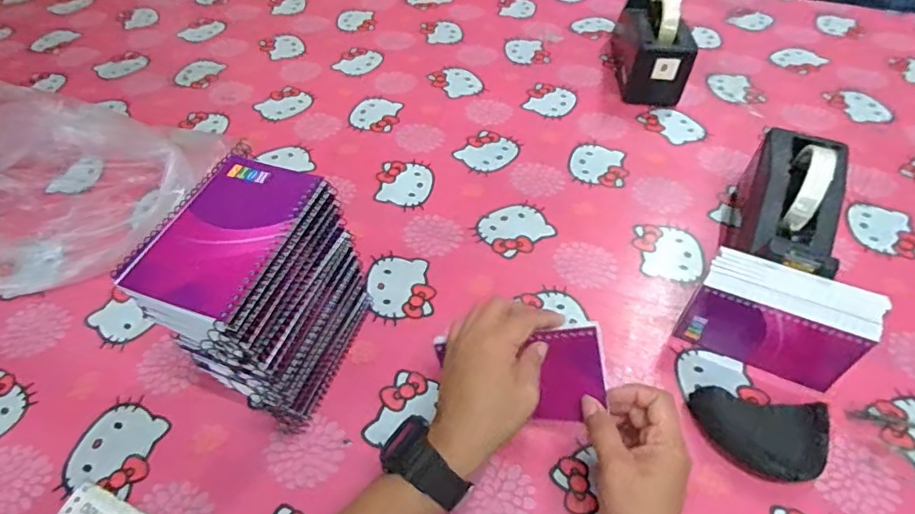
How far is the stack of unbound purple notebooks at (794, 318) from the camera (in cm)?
47.5
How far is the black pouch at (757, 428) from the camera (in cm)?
44.0
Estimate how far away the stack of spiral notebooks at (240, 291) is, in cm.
43.3
